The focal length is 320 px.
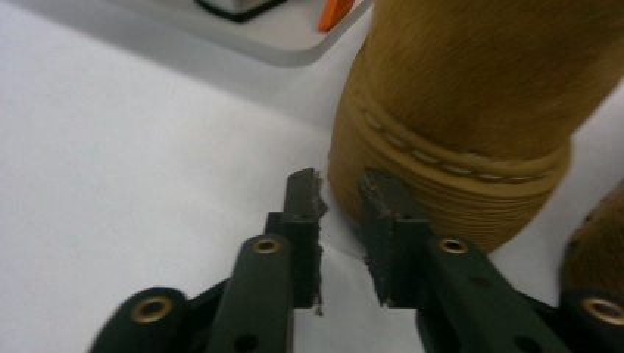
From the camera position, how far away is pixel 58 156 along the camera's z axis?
0.498ft

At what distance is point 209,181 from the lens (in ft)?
0.483

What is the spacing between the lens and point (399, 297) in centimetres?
7.5

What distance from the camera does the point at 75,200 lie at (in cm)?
13.8

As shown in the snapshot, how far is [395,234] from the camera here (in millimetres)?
70

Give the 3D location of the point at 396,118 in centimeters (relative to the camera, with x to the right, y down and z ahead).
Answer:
(2.6, -1.8, 9.9)

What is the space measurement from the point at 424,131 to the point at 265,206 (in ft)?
0.247

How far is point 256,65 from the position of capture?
0.660 feet

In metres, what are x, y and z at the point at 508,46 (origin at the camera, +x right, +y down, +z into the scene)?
(0.045, -0.030, 0.073)

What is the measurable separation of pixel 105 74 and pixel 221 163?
0.103 m

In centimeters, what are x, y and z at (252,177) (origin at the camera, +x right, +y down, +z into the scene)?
(-2.8, 0.1, 15.0)

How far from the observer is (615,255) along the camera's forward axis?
10.5 cm

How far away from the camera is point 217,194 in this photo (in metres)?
0.143

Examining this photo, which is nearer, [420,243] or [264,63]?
[420,243]

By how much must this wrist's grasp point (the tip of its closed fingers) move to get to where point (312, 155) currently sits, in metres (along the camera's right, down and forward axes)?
(-0.008, -0.017, 0.047)

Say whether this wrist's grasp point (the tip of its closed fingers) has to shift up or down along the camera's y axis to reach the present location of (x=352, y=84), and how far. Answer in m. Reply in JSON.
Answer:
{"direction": "up", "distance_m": 0.035}

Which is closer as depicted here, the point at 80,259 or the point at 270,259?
the point at 270,259

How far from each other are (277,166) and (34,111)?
5.32 inches

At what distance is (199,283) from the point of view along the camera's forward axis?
0.120m

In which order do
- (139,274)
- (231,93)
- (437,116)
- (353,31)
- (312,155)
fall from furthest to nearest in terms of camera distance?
1. (353,31)
2. (231,93)
3. (312,155)
4. (139,274)
5. (437,116)

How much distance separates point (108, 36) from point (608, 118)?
12.55 inches

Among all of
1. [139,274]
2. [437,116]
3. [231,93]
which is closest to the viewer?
[437,116]

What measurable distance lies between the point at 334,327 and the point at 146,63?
18.5 centimetres

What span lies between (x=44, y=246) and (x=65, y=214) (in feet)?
0.048

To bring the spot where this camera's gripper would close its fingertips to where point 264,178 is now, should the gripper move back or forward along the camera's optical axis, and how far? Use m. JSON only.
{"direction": "forward", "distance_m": 0.037}

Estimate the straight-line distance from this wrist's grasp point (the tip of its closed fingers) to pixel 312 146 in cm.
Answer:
5.5

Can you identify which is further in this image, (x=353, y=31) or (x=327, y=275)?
(x=353, y=31)
